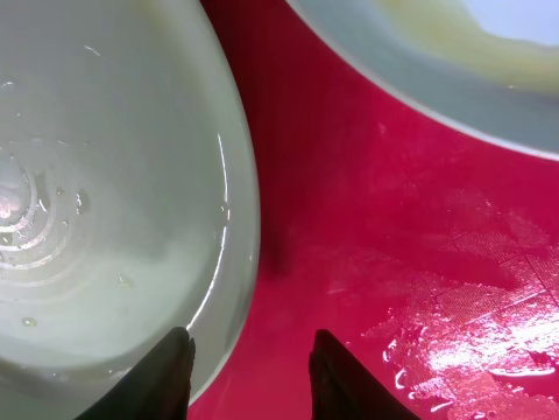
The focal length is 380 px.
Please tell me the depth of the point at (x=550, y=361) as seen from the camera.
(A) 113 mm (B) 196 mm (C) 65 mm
(A)
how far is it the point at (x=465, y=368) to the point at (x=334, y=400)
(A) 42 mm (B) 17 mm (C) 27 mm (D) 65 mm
(D)
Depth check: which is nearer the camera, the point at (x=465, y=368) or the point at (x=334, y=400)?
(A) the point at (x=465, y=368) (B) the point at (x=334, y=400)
(B)
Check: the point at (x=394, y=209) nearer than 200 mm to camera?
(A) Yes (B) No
(A)
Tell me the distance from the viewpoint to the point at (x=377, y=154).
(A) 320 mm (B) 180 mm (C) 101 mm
(C)
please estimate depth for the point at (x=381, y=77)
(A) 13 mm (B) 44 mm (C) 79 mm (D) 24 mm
(C)
